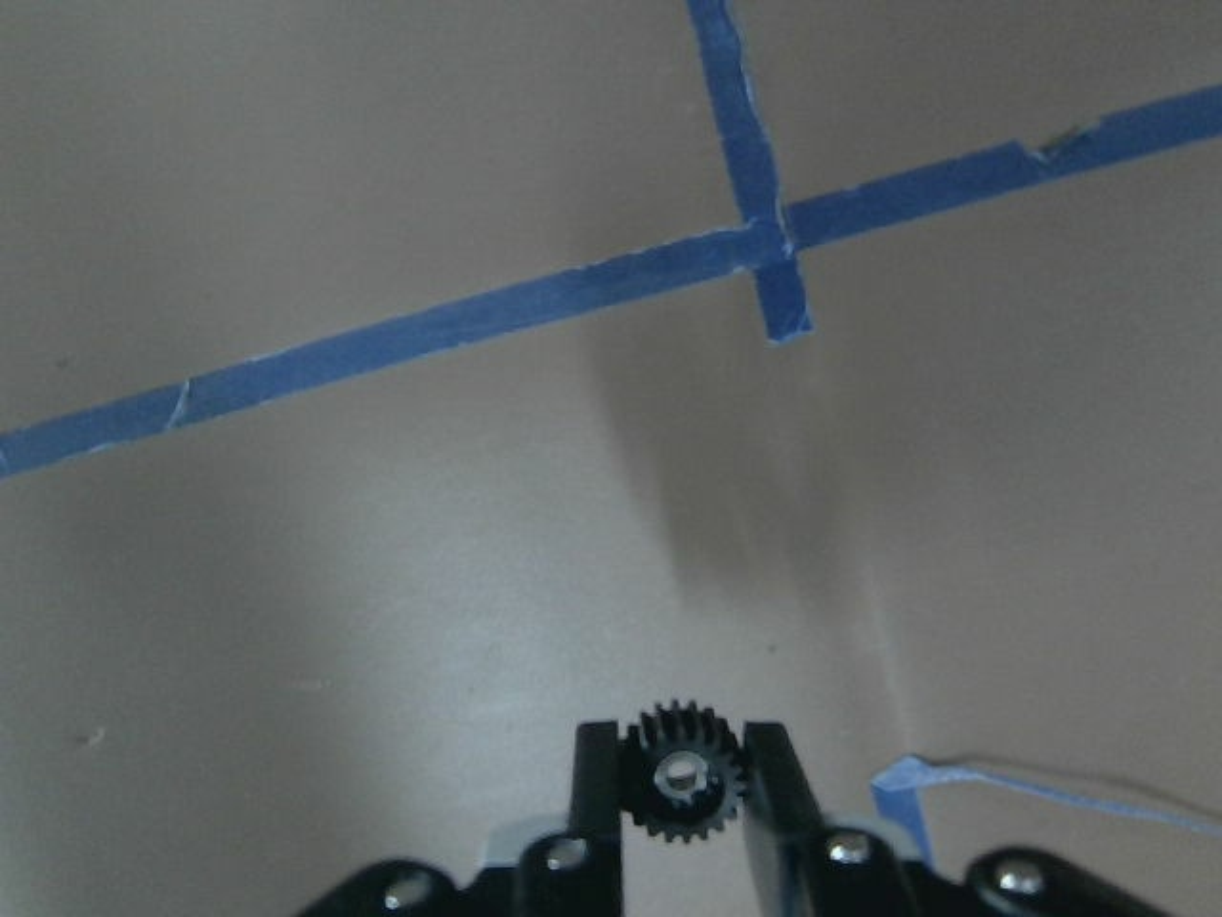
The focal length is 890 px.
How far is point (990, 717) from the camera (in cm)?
20.2
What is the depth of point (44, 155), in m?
0.198
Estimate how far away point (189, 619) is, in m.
0.214
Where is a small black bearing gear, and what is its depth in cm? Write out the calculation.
Position in the image: (680, 755)
Endpoints: (683, 707), (683, 841)
Size in pixels = 841 − 707 = 134 px
True size ≈ 2.1 cm
Depth = focal length × true size ÷ size in pixels = 890 × 2.1 ÷ 134 = 13.9 cm
